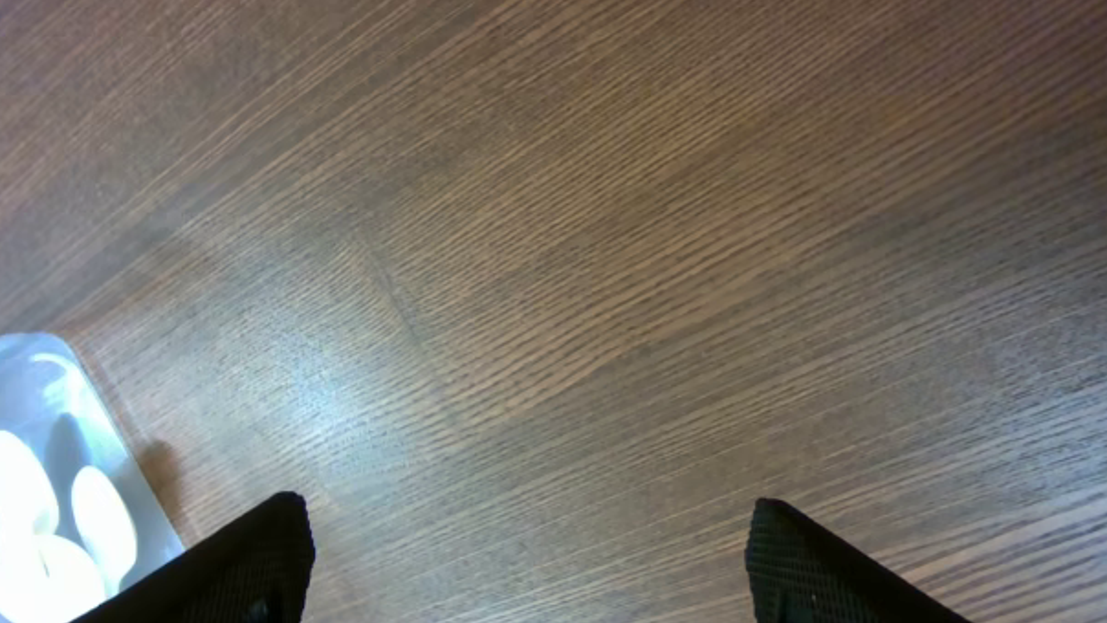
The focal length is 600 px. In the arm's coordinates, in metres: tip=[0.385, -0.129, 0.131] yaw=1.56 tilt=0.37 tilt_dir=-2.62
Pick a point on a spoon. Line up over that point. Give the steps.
Spoon: pixel (103, 519)
Going straight down, the gripper lands at: (599, 354)
Error right in the image ≈ -0.230 m
Error up in the image ≈ -0.087 m
Image right, in the arm's axes = (cos(yaw), sin(yaw)) = (cos(1.56), sin(1.56)) = (0.011, 1.000)
Image up, in the arm's axes = (-sin(yaw), cos(yaw)) = (-1.000, 0.011)
Move = error right × image right + error up × image up = -0.230 × (0.011, 1.000) + (-0.087) × (-1.000, 0.011) = (0.084, -0.231) m
New position = tip + move = (0.385, -0.129) + (0.084, -0.231) = (0.469, -0.360) m
Length of the move = √(0.084² + (-0.231)²) = 0.246 m
Already lined up (within 0.02 m)? 0.246 ≥ 0.02, so no
